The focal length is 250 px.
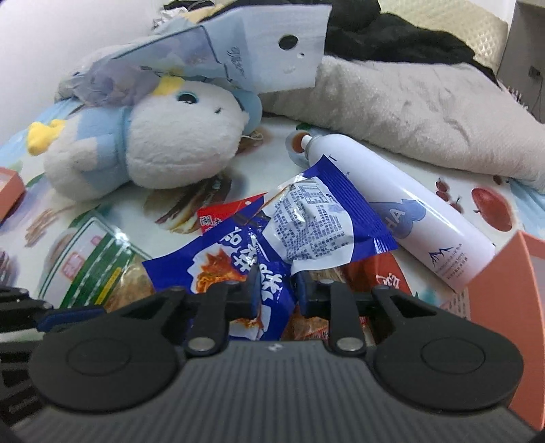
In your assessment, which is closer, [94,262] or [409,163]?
[94,262]

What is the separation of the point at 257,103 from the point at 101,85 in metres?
0.187

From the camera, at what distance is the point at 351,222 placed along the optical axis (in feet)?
0.460

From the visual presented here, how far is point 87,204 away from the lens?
0.237m

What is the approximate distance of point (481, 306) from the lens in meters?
0.110

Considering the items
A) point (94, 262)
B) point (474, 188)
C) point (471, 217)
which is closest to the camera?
point (94, 262)

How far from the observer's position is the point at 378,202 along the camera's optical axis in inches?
8.48

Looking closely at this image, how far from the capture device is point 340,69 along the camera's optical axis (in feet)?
0.970

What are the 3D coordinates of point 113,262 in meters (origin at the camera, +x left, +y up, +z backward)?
(0.140, -0.046, -0.184)

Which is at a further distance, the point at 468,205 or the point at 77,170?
the point at 468,205

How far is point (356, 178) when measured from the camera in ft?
0.750

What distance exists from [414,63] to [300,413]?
0.595 m

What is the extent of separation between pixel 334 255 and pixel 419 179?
0.237 m

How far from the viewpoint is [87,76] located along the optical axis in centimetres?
18.7

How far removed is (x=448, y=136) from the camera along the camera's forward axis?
11.52 inches

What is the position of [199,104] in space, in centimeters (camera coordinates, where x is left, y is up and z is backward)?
(7.0, 9.6, -21.2)

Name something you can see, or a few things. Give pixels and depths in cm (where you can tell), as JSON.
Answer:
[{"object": "rumpled beige blanket", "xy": [409, 112], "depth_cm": 30.7}, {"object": "plain pale wall", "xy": [51, 41]}]

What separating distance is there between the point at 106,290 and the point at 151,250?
0.190 feet
